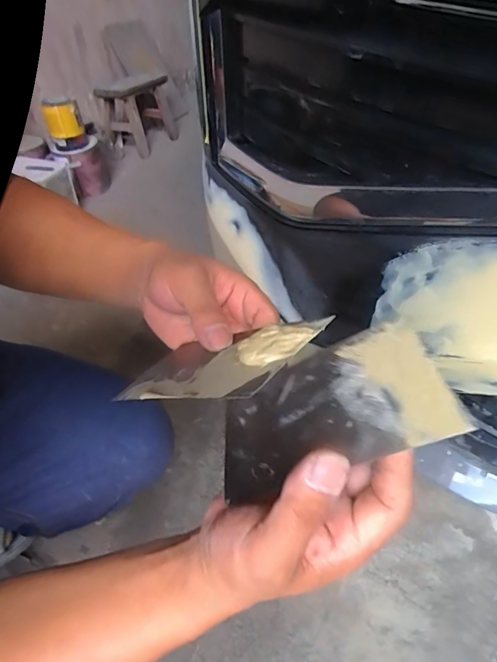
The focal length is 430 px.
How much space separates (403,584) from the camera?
1.888ft

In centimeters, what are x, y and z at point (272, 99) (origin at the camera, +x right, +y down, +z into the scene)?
(2.2, -20.9, 38.5)

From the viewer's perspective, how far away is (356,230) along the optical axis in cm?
33.4

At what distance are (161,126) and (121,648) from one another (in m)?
2.13

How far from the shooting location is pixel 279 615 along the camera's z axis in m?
0.55

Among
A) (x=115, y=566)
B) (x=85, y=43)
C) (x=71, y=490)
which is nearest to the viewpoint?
(x=115, y=566)

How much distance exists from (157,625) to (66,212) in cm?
31.6

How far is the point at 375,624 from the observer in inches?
21.21

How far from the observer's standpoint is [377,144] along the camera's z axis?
30.7cm

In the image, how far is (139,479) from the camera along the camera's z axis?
414mm

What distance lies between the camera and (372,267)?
1.037ft

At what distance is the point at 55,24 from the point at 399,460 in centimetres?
213.9

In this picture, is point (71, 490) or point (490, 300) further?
point (71, 490)

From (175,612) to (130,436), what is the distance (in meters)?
0.21

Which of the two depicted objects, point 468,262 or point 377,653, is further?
point 377,653

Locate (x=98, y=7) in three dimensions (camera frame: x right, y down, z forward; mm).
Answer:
(-609, -1316, 1738)

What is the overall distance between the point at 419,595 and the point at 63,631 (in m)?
0.51

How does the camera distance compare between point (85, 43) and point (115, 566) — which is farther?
point (85, 43)

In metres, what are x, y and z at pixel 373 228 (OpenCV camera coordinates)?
(0.094, -0.078, 0.322)

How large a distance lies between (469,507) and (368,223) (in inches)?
21.62

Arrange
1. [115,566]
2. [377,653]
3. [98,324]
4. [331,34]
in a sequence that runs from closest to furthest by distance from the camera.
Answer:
1. [115,566]
2. [331,34]
3. [377,653]
4. [98,324]

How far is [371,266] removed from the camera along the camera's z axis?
31.7cm

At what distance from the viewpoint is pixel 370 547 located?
206 mm
